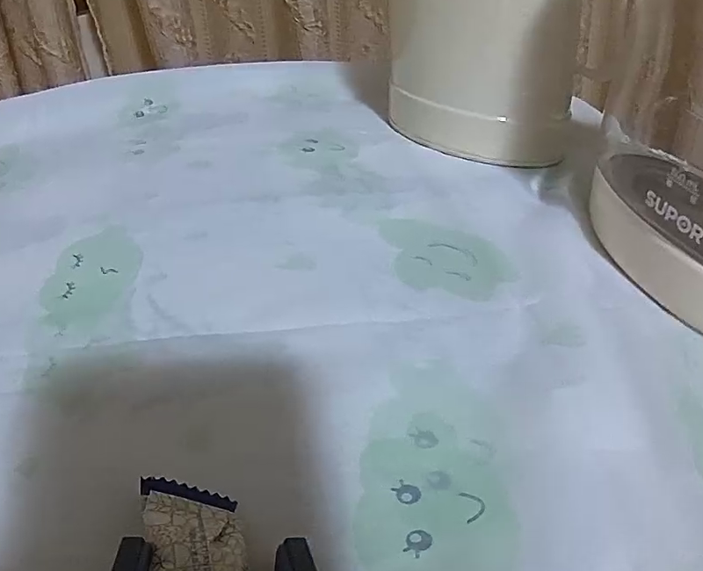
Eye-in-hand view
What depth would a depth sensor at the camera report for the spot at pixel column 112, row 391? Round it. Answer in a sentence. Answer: Its depth is about 16 cm.
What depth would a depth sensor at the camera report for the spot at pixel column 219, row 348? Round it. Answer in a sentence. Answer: Its depth is about 18 cm.
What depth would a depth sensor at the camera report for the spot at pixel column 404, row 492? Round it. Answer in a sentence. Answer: Its depth is about 14 cm.
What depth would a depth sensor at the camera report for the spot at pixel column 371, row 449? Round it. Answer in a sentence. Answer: Its depth is about 15 cm.
